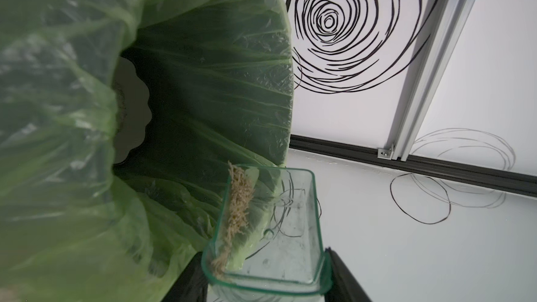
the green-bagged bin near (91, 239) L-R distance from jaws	6 cm to the left
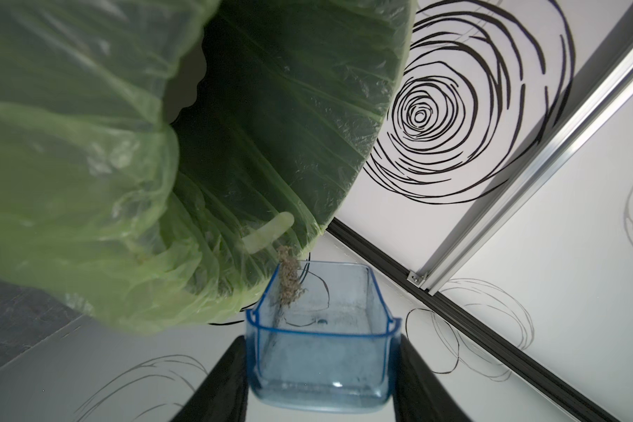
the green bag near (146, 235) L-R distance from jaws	5 cm to the left
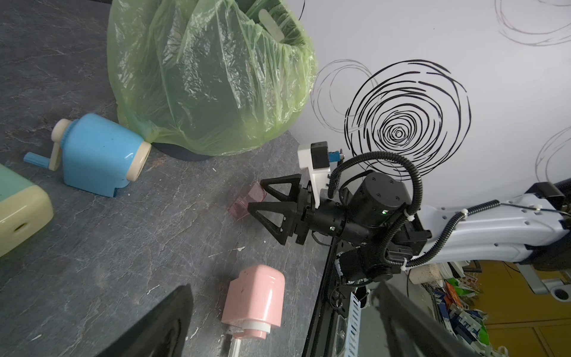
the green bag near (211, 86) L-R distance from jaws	7 cm to the left
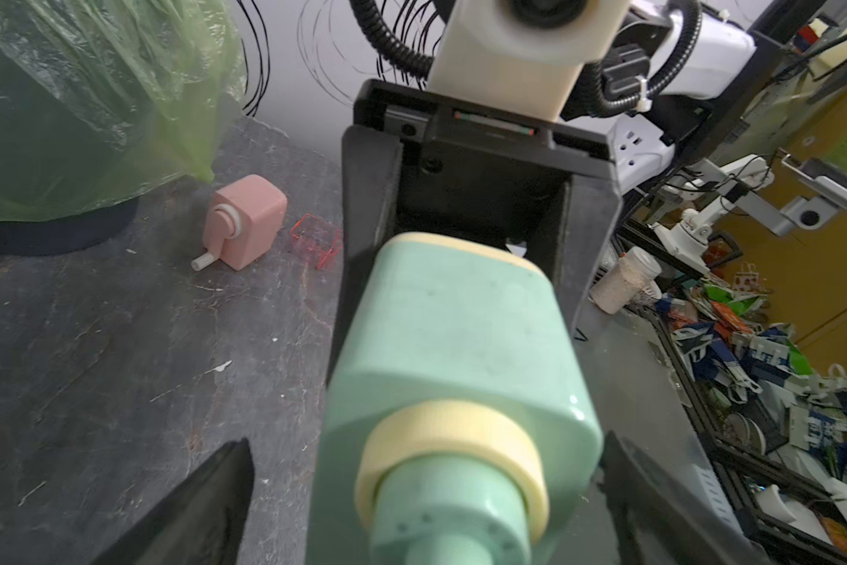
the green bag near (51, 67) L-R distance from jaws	21 cm to the left
